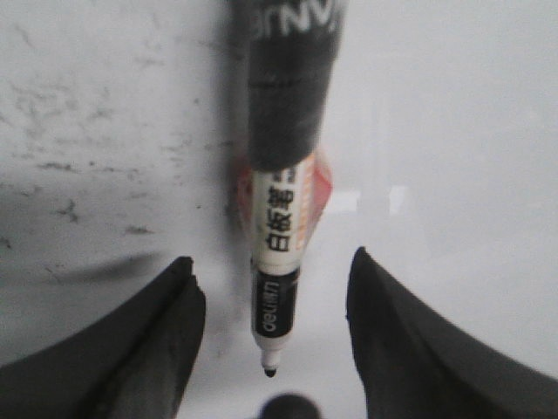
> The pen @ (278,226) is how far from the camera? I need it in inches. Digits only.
4.4
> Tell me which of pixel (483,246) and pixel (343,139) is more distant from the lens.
pixel (483,246)
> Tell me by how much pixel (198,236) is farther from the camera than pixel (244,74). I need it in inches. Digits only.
1.3
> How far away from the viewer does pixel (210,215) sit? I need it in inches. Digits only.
5.6
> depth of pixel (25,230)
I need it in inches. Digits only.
5.2
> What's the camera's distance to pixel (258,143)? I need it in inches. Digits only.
4.1
